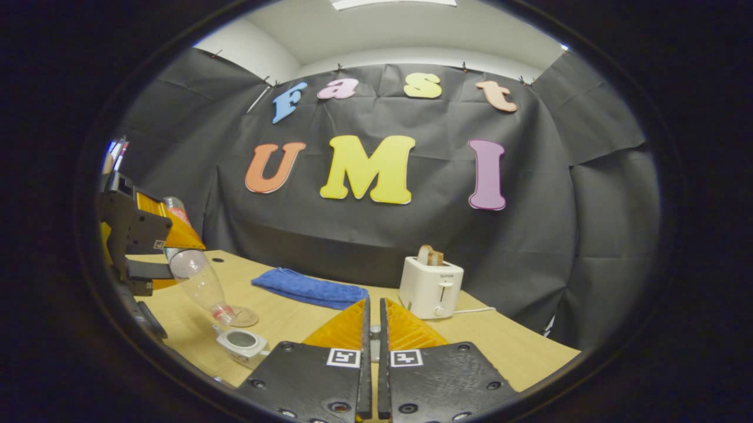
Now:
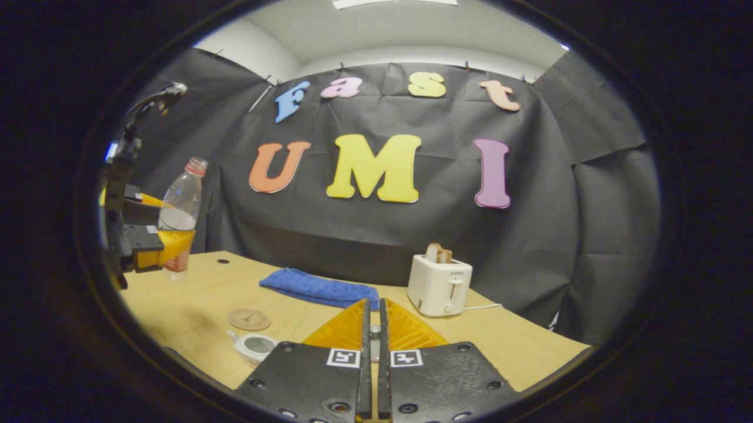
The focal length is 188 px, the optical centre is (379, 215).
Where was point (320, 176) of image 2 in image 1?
[314, 177]
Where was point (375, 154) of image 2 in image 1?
[369, 155]
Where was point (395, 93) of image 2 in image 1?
[390, 94]
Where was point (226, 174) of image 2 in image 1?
[223, 174]
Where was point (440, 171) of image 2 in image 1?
[434, 173]
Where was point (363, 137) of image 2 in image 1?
[357, 138]
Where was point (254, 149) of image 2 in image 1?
[251, 149]
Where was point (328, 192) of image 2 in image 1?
[322, 193]
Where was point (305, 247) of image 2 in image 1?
[298, 247]
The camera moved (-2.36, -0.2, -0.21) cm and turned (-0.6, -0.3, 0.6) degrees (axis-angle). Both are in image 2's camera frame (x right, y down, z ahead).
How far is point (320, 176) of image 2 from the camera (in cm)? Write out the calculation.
Match in image 1: (314, 177)
Lens distortion: too large to triangulate
Estimated depth ≈ 71.2 cm
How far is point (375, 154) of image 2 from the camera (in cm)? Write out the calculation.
Match in image 1: (369, 155)
Lens distortion: too large to triangulate
Estimated depth ≈ 70.2 cm
